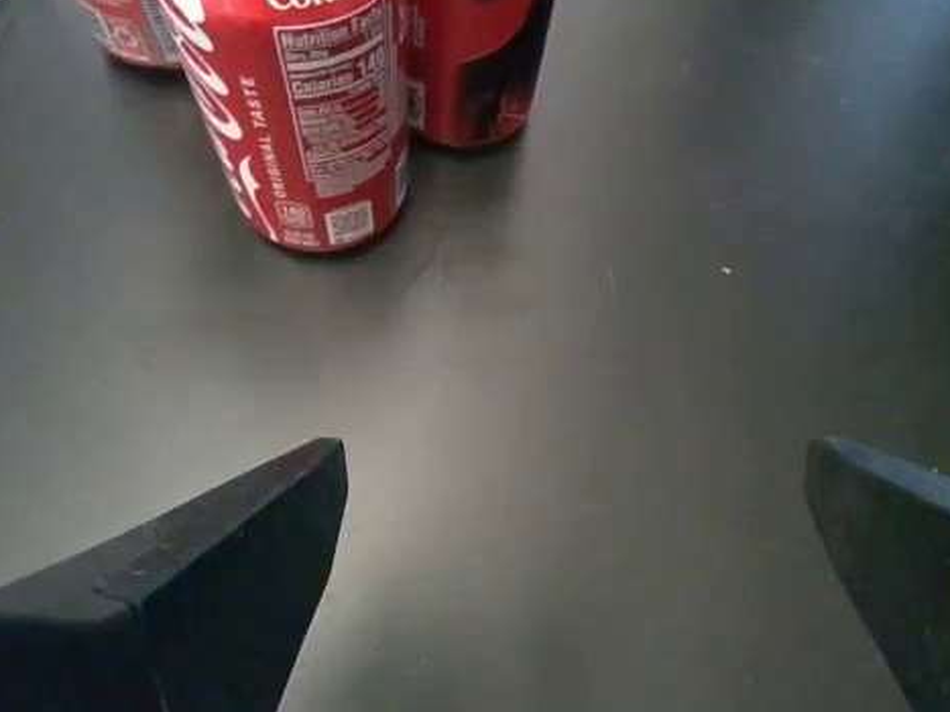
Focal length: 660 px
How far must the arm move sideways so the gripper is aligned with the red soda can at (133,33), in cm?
left: 16.1 centimeters
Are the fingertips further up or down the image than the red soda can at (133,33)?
down
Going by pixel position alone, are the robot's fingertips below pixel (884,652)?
no
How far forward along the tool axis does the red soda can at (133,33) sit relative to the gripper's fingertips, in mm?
184 millimeters
